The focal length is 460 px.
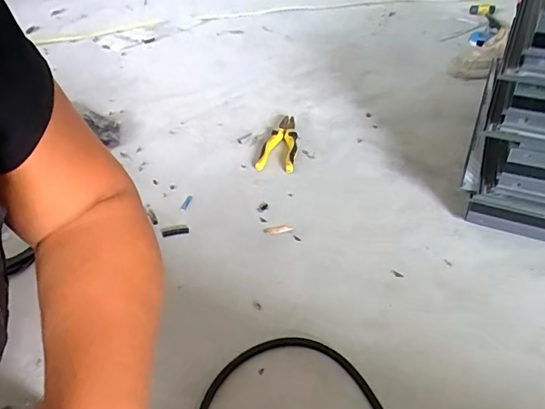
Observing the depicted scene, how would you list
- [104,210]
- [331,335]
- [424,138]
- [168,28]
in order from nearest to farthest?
[104,210], [331,335], [424,138], [168,28]

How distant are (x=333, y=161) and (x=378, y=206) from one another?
0.16 meters

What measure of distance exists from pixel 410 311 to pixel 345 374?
0.416 feet

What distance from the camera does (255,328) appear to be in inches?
22.13

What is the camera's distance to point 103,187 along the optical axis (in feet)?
0.95

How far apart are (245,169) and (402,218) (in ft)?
0.97

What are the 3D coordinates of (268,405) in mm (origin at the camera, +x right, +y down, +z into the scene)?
(-5, 216, 488)

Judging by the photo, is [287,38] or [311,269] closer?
[311,269]

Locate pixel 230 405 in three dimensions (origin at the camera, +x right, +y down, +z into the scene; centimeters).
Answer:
(-4.5, 21.5, 48.6)

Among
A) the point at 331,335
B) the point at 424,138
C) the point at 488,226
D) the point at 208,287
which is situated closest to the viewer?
the point at 331,335

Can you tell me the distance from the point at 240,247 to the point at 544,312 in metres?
0.41

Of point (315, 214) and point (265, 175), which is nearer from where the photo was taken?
point (315, 214)

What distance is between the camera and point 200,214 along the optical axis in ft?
2.50

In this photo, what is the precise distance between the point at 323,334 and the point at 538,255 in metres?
0.33

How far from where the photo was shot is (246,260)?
26.25 inches

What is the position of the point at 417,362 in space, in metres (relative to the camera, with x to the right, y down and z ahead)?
(0.165, 0.180, 0.519)

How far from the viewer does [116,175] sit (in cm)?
30.1

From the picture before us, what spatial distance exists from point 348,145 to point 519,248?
1.187 ft

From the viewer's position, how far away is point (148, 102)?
110.8cm

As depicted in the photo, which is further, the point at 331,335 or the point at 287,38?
the point at 287,38

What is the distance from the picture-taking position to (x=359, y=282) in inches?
24.45

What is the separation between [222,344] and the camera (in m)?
0.54

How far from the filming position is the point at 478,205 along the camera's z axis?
0.66 metres
